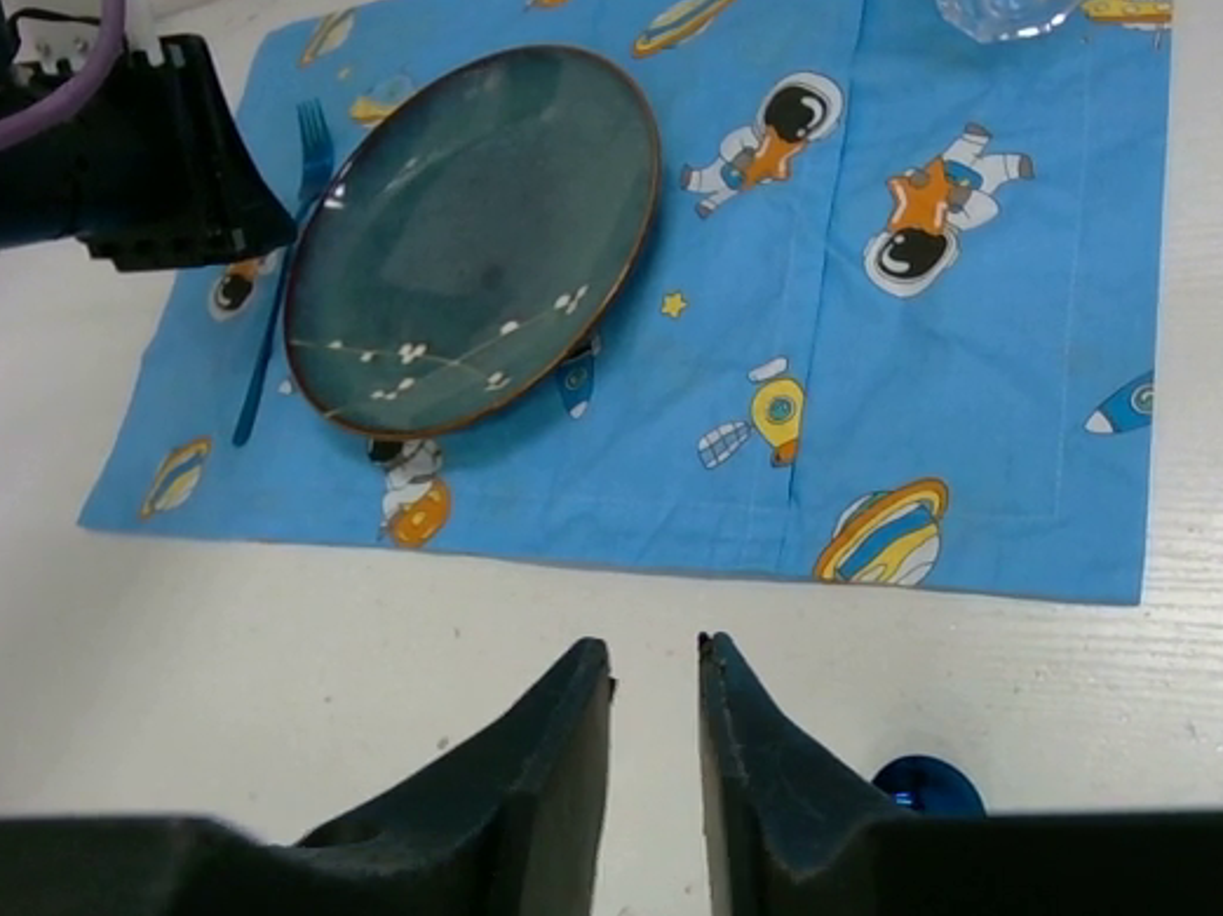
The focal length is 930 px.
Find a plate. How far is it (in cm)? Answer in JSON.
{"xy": [470, 245], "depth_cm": 46.0}
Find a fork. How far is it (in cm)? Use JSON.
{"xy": [318, 153], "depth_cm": 54.9}
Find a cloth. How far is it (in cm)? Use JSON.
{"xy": [865, 369], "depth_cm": 35.3}
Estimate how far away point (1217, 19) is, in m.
0.341
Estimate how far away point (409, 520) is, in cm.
42.7
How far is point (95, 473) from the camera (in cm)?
54.6
